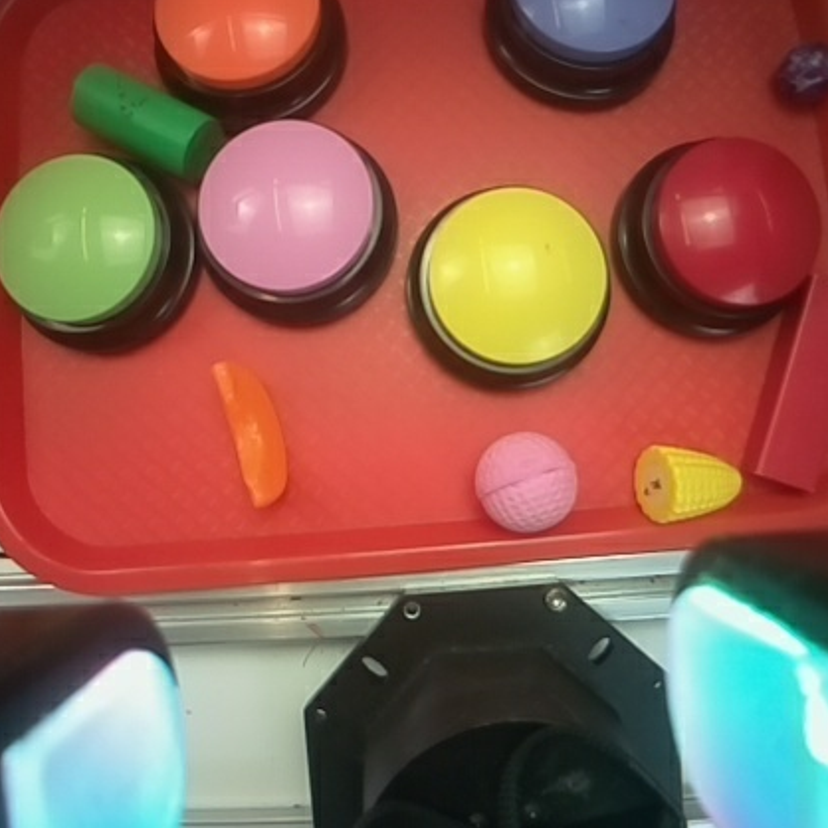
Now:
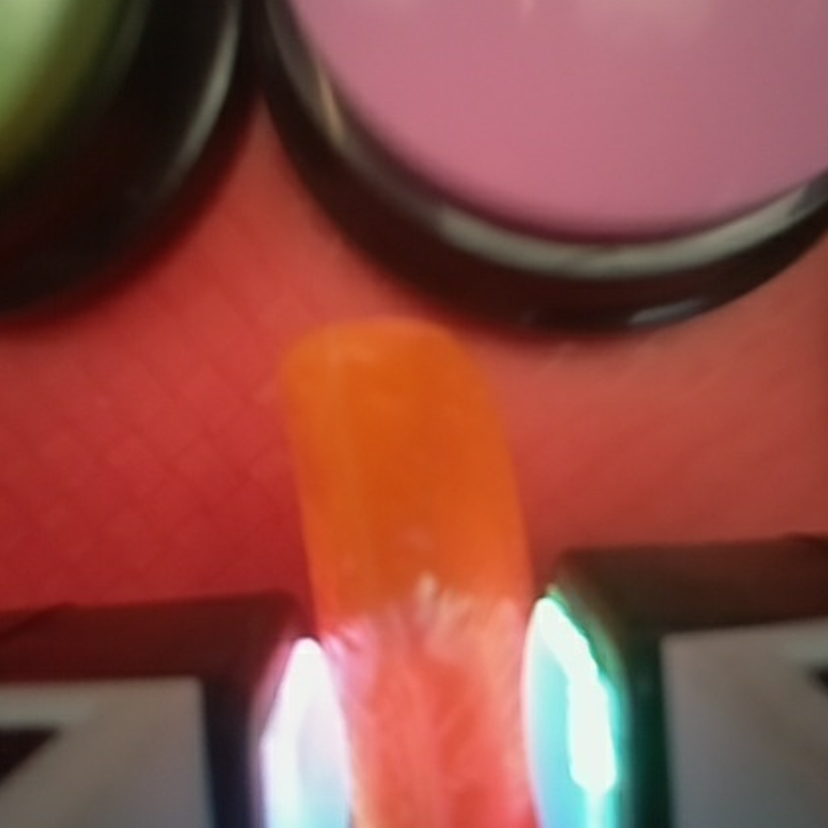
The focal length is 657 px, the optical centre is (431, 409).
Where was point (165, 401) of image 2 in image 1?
[182, 371]
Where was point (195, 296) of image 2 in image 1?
[189, 331]
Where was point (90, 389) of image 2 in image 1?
[152, 371]
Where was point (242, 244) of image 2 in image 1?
[204, 311]
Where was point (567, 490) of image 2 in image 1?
[333, 382]
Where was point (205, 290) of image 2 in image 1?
[192, 329]
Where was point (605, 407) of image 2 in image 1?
[342, 351]
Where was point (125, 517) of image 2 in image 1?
[170, 417]
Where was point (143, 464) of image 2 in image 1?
[176, 396]
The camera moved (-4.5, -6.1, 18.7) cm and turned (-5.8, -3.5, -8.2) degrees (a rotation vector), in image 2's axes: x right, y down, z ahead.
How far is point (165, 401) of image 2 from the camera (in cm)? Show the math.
Match in image 1: (182, 371)
Lens distortion: small
Corrected for the turn = (182, 371) rotated by (5.8, 3.5, 8.2) degrees = (236, 273)
Shift in y = 273 - 401 = -128 px
Pixels from centre = 273 - 409 = -136 px
Depth = (focal length * move down - pixels from centre * move ahead) / shift = (657 * (-6.1) - (-136) * 18.7) / (-128) = (-4007.7 - (-2543.2)) / (-128) = -1464.5 / (-128) = 11.4 cm
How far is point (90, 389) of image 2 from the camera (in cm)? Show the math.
Match in image 1: (152, 371)
Lens distortion: small
Corrected for the turn = (152, 371) rotated by (5.8, 3.5, 8.2) degrees = (207, 269)
Shift in y = 269 - 389 = -120 px
Pixels from centre = 269 - 409 = -140 px
Depth = (focal length * move down - pixels from centre * move ahead) / shift = (657 * (-6.1) - (-140) * 18.7) / (-120) = (-4007.7 - (-2618)) / (-120) = -1389.7 / (-120) = 11.6 cm
